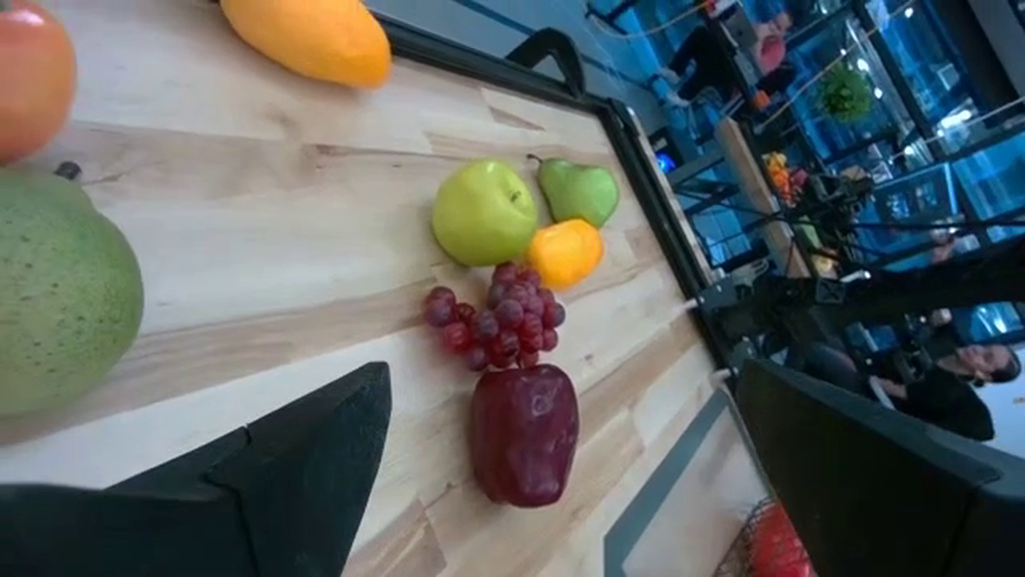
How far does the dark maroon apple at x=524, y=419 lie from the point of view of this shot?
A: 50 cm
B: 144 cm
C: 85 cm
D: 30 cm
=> D: 30 cm
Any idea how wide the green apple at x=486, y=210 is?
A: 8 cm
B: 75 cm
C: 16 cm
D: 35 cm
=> A: 8 cm
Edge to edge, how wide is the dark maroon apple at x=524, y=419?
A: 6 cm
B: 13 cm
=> A: 6 cm
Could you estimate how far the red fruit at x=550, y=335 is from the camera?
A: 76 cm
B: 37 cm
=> B: 37 cm
